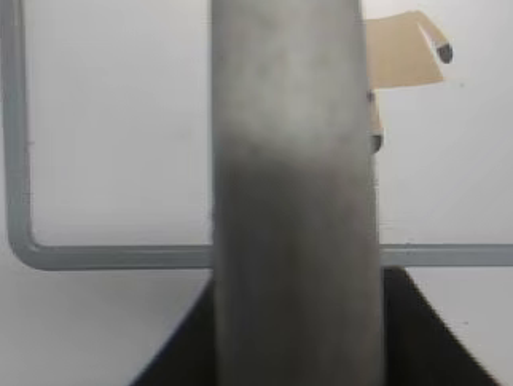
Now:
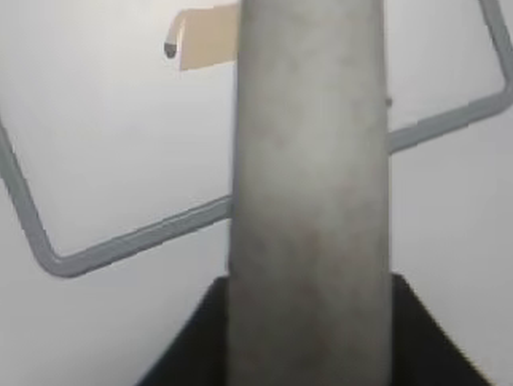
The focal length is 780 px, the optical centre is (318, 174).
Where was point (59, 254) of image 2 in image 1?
[40, 242]
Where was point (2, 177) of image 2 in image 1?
[3, 130]
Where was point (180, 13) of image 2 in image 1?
hidden
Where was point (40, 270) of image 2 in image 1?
[10, 254]
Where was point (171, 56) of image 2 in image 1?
hidden
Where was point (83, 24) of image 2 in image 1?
out of view
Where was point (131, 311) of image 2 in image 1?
[100, 340]
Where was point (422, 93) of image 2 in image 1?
out of view
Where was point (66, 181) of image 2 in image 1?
[77, 161]
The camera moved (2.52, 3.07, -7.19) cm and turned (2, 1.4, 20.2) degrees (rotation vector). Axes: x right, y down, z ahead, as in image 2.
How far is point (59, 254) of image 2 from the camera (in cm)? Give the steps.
Match in image 1: (40, 242)
Lens distortion: small
Without the rotation = (40, 242) rotated by (-2, -1.4, -20.2) degrees = (63, 366)
Shift in y = 366 - 254 = 112 px
Pixels from centre = 366 - 174 = 192 px
Depth = (focal length * move down - pixels from centre * move ahead) / shift = (780 * 3.07 - 192 * (-7.19)) / 112 = (2394.6 - (-1380.48)) / 112 = 3775.08 / 112 = 33.7 cm
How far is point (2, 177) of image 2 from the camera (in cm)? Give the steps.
Match in image 1: (3, 130)
Lens distortion: small
Without the rotation = (3, 130) rotated by (-2, -1.4, -20.2) degrees = (-10, 272)
Shift in y = 272 - 177 = 95 px
Pixels from centre = 272 - 174 = 98 px
Depth = (focal length * move down - pixels from centre * move ahead) / shift = (780 * 3.07 - 98 * (-7.19)) / 95 = (2394.6 - (-704.62)) / 95 = 3099.22 / 95 = 32.6 cm
